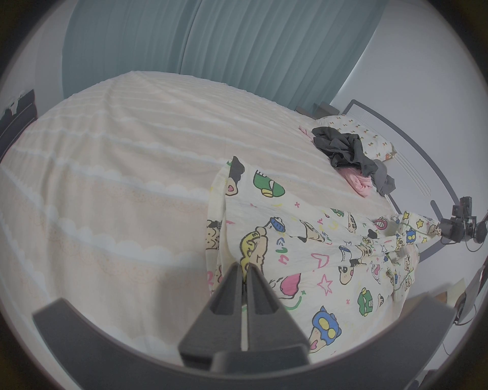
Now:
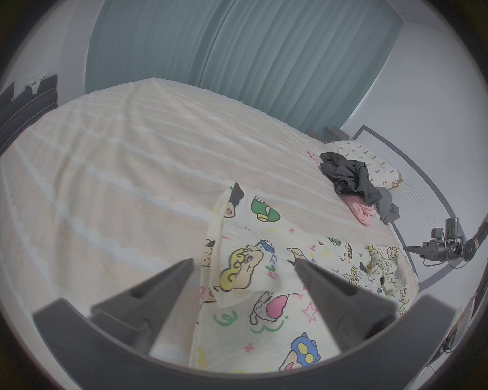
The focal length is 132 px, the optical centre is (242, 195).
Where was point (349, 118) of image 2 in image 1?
[338, 93]
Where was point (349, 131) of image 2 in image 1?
[338, 106]
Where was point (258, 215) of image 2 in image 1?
[263, 191]
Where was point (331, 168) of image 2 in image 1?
[325, 142]
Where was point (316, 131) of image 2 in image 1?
[306, 108]
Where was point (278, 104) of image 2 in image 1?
[263, 84]
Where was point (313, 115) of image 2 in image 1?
[301, 92]
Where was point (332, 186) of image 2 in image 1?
[327, 159]
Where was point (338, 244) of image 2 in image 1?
[342, 215]
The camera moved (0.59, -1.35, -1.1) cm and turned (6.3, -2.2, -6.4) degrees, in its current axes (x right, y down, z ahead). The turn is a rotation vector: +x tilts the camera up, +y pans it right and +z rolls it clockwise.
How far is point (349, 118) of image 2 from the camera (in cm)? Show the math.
In image 1: (338, 93)
Lens distortion: too large to triangulate
Depth by eye ≈ 120.0 cm
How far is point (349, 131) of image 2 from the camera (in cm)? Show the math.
In image 1: (338, 106)
Lens distortion: too large to triangulate
Depth by eye ≈ 119.8 cm
